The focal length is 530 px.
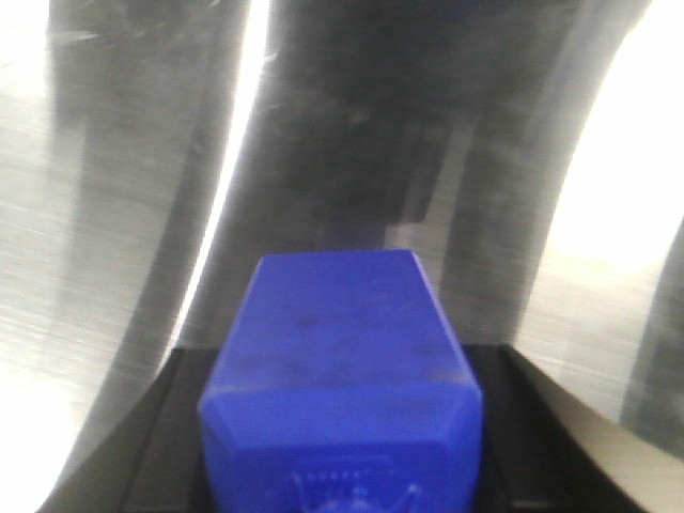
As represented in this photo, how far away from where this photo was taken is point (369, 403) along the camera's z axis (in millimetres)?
71

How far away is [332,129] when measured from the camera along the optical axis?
0.685ft

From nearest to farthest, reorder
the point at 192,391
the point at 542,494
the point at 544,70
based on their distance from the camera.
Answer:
the point at 542,494 < the point at 192,391 < the point at 544,70

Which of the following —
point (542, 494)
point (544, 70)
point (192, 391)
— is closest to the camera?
point (542, 494)

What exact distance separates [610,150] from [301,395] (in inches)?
7.07

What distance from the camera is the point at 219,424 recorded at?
0.229 ft

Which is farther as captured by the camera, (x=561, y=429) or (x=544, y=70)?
(x=544, y=70)

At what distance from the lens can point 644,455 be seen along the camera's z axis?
0.228 feet

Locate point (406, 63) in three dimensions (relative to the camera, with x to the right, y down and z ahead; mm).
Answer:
(26, -68, 207)

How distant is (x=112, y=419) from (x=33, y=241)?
78 millimetres

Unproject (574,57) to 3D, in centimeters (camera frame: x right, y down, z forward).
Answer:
(8.9, -6.9, 20.3)

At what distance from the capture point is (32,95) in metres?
0.212

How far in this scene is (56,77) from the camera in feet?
0.694

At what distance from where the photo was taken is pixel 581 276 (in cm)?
20.5

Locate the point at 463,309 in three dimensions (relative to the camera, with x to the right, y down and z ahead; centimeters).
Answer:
(4.8, 2.7, 20.7)

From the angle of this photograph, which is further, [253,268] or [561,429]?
[253,268]

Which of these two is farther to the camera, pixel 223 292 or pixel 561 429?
pixel 223 292

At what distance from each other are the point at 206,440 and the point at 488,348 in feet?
0.193

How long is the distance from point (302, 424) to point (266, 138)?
155mm

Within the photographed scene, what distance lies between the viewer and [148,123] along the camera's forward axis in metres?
0.210

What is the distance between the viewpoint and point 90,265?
21.3 centimetres

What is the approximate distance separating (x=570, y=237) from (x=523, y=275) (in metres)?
0.023

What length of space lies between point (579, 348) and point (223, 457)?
0.173 meters
